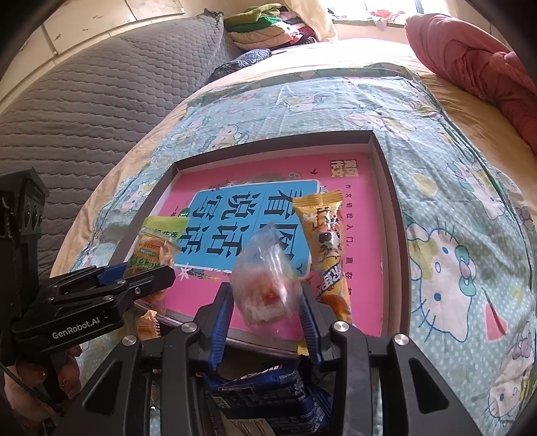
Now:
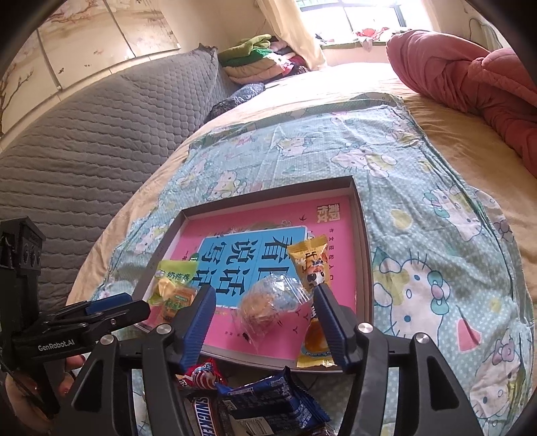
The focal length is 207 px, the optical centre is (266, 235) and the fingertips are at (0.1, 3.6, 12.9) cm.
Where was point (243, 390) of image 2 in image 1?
[240, 386]
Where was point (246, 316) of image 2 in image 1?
[242, 284]
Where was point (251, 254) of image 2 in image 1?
[251, 208]
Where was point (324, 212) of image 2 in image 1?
[338, 167]
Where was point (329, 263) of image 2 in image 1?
[347, 222]
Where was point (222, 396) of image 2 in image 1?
[211, 391]
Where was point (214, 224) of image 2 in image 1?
[209, 177]
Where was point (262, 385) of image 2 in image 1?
[267, 380]
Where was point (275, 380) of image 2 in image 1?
[286, 374]
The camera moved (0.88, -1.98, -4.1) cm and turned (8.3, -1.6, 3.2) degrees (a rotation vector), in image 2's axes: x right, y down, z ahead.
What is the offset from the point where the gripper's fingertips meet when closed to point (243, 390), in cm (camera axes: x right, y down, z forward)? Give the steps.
Match in image 1: (240, 386)
Lens distortion: too large to triangulate
Depth ≈ 11.3 cm
Right of the camera ≈ -1.5 cm
Down from the camera ≈ 10.8 cm
From the fingertips = (right, down, depth) − fingertips = (-1.5, 10.8, 11.3) − (0.1, 3.6, 12.9) = (-1.6, 7.2, -1.6) cm
Between the fingers? no
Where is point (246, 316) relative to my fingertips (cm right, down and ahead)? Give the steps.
Match in image 1: (242, 284)
Lens distortion: small
Without the rotation = (242, 284) rotated by (-8.3, 1.6, -3.2) degrees = (251, 318)
Shift in x = 251 − 246 = 5 px, too small to triangulate
Depth ≈ 17.2 cm
Right of the camera ≈ -1.8 cm
Down from the camera ≈ 7.2 cm
From the fingertips = (right, down, depth) − fingertips = (-1.8, 7.2, 17.2) − (0.1, 3.6, 12.9) = (-1.9, 3.6, 4.3) cm
Between the fingers? no
